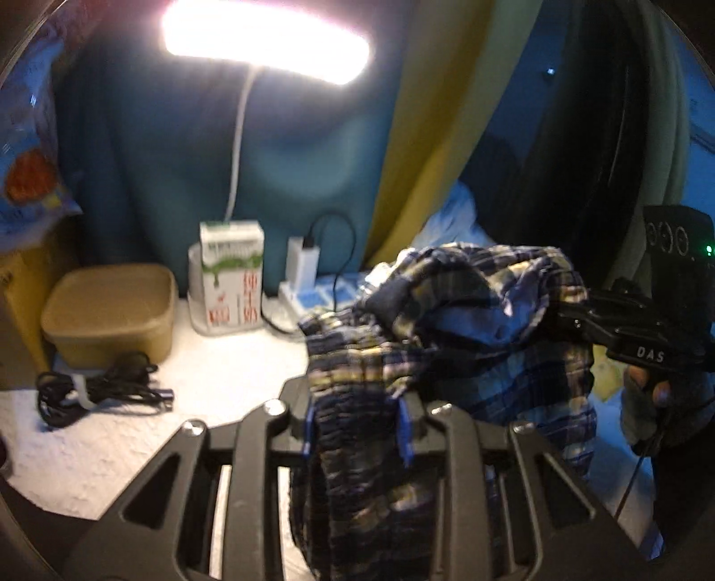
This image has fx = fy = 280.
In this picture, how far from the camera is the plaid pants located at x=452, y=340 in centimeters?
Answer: 12.6 cm
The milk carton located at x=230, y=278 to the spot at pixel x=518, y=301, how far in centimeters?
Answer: 25.1 cm
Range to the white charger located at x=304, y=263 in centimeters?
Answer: 33.3 cm
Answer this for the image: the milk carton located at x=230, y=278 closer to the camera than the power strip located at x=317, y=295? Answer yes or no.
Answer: yes
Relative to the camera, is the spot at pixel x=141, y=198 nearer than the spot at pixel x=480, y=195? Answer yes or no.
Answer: yes
